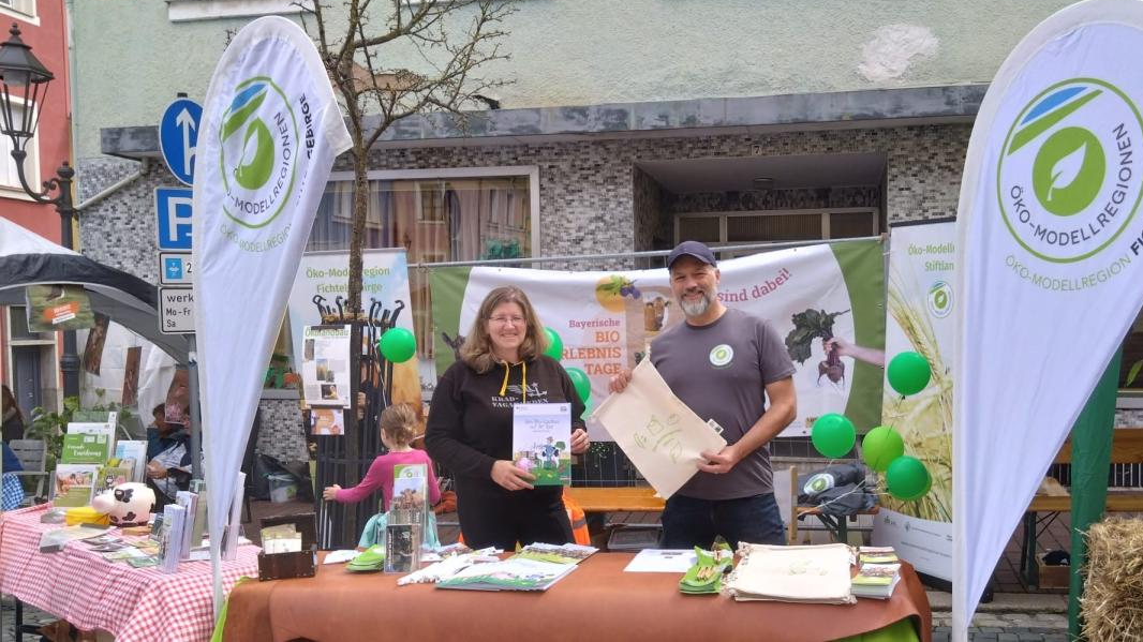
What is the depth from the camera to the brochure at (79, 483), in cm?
546.5
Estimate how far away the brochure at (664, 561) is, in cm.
369.5
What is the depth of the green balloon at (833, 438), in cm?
503.1
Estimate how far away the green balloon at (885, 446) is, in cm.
502.0
